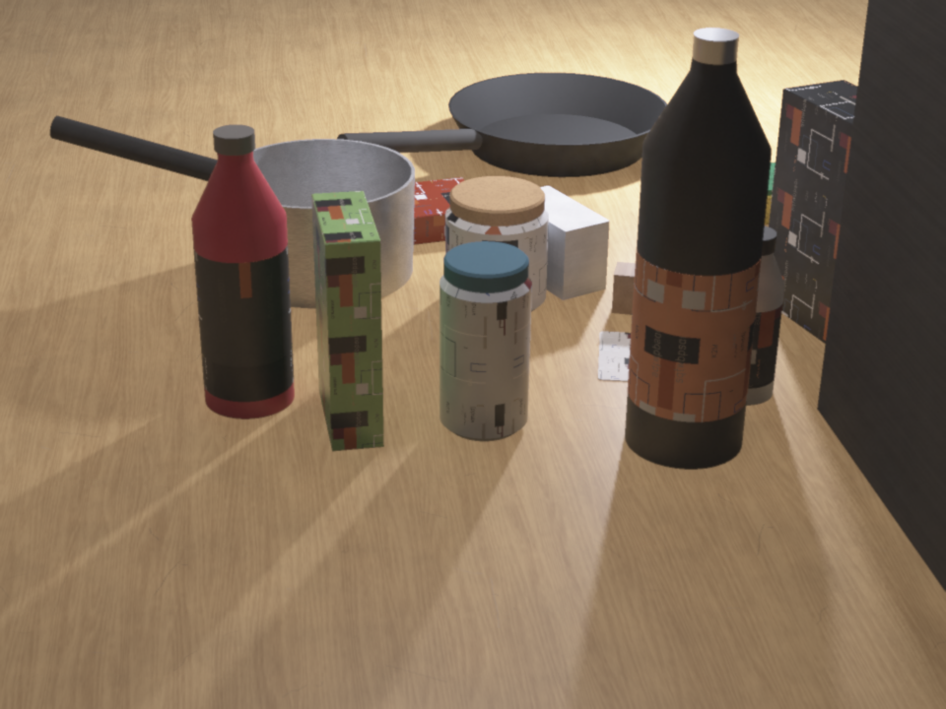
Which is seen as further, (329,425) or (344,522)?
(329,425)

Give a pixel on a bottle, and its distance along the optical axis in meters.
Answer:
[698, 265], 1.103 meters

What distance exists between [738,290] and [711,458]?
0.436 feet

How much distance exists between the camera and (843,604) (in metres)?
1.03

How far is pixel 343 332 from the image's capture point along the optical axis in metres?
1.15

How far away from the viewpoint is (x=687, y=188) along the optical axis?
1.08m

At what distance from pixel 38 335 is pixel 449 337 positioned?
0.39 m

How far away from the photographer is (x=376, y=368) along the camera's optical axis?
1.17 m

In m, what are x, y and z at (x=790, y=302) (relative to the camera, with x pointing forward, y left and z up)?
(1.392, -0.273, 0.044)

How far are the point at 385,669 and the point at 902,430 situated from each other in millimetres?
391

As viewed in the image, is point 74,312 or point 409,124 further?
point 409,124

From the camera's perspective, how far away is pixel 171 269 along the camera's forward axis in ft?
4.84

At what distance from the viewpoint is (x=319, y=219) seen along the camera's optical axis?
1.16 m

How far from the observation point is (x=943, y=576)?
1048mm

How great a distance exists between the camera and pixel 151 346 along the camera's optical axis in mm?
1341

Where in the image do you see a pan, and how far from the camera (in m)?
(541, 120), 1.835 m

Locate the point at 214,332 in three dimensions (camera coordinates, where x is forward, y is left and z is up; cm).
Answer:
(120.7, 19.3, 1.7)

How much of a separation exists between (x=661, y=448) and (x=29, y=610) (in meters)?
0.45

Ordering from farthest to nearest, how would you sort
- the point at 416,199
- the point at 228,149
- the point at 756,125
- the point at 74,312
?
1. the point at 416,199
2. the point at 74,312
3. the point at 228,149
4. the point at 756,125
